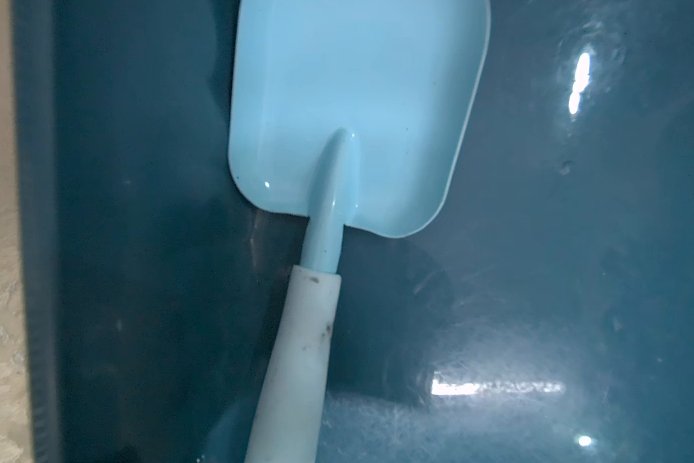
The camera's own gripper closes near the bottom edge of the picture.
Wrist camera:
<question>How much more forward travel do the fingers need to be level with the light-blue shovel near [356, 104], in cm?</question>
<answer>5.4 centimeters.</answer>
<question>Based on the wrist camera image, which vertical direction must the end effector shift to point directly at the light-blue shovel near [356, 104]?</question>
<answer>Up.</answer>
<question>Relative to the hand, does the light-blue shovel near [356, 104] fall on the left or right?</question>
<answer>Right.</answer>
